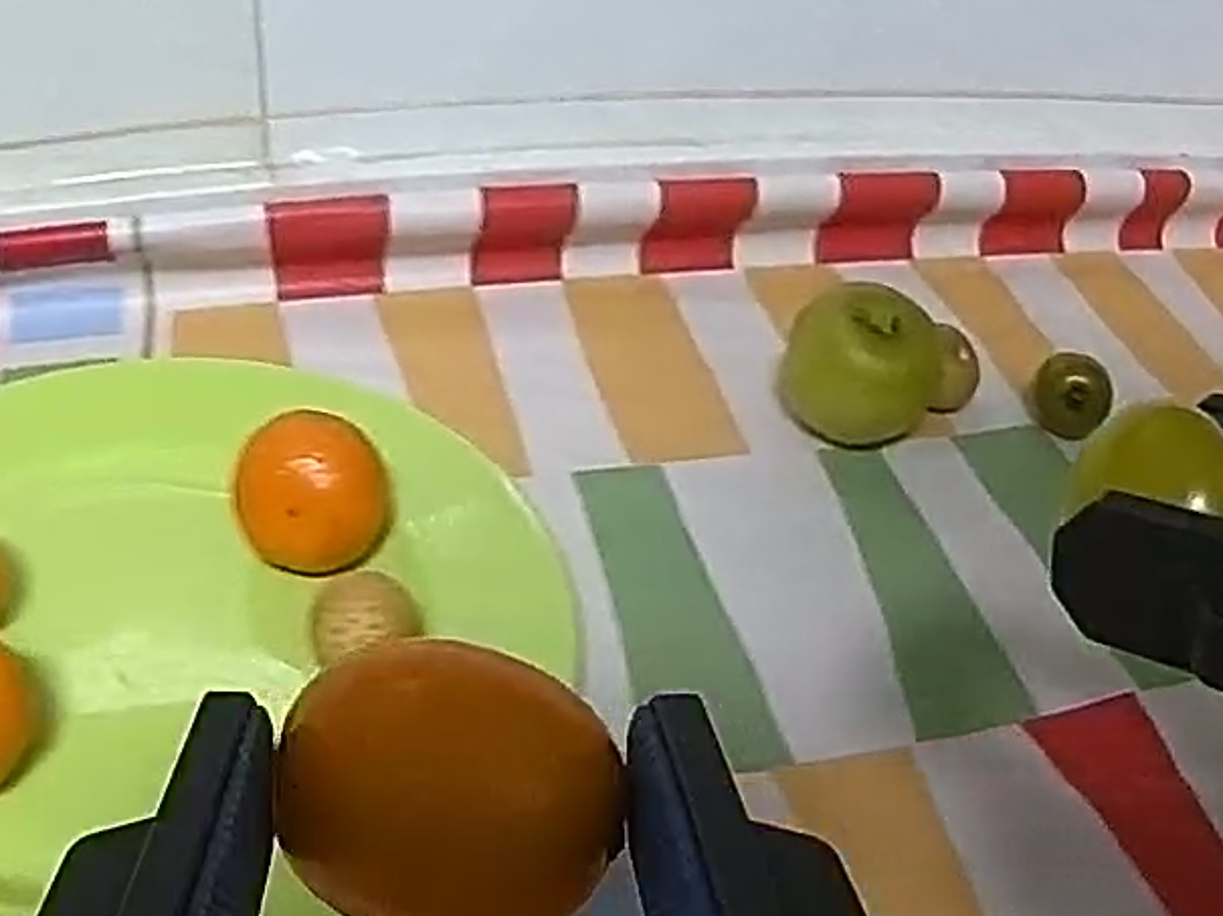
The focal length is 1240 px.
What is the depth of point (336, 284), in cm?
44.1
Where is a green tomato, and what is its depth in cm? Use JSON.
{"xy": [1175, 455], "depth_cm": 13.5}
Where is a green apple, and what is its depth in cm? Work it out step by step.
Position in the image: (862, 364)
Endpoints: (841, 443), (884, 285)
Span in pixels = √((884 - 841)² + (443 - 285)²) = 164 px
Real span ≈ 4.9 cm
Depth = focal length × real span / span in pixels = 1240 × 4.9 / 164 = 37.0 cm
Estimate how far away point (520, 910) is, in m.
0.11
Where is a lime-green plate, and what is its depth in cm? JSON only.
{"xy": [98, 474], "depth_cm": 34.7}
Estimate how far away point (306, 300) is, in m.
0.44
